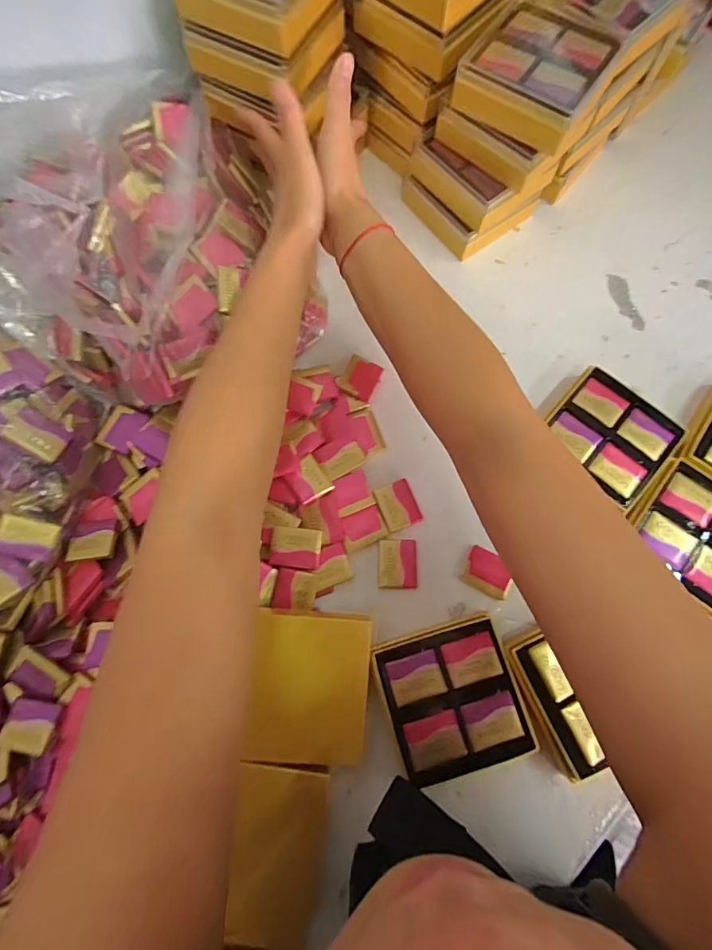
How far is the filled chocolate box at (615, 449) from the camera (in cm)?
38.4
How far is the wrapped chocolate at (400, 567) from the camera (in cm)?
37.4
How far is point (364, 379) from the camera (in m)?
0.405
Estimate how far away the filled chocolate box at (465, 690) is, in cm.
33.5
